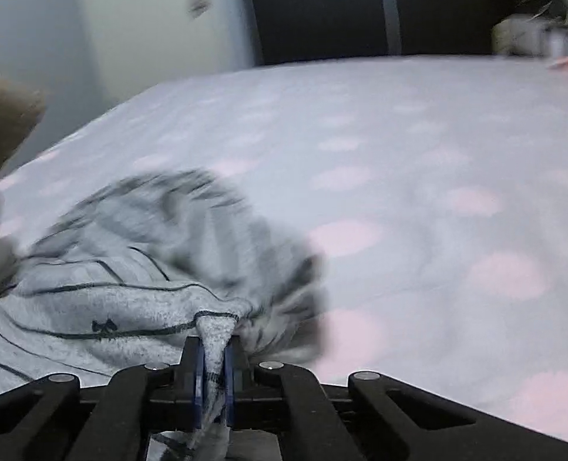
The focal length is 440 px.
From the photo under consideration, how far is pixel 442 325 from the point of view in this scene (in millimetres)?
312

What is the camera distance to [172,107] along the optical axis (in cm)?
102.5

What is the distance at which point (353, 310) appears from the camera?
0.33 metres

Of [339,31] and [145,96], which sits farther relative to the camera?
[339,31]

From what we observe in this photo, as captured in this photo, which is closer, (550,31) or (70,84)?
(550,31)

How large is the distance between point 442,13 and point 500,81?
1.27 m

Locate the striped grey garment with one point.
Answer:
[120,296]

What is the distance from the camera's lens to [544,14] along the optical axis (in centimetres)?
150.3

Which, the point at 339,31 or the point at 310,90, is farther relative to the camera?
the point at 339,31

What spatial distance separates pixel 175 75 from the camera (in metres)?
2.31

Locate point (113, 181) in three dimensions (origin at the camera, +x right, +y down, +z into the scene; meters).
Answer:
(-0.261, -0.078, 0.644)

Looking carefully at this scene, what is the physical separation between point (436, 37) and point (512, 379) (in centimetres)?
219.1

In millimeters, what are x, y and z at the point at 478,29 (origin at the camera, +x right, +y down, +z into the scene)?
(1048, -1034, 1986)

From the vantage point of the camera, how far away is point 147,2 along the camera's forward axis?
211.3cm

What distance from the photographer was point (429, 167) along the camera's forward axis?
22.18 inches

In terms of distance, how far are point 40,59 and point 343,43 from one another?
5.006 ft

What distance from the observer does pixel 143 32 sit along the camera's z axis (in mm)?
2199

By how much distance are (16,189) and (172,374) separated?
72.7 cm
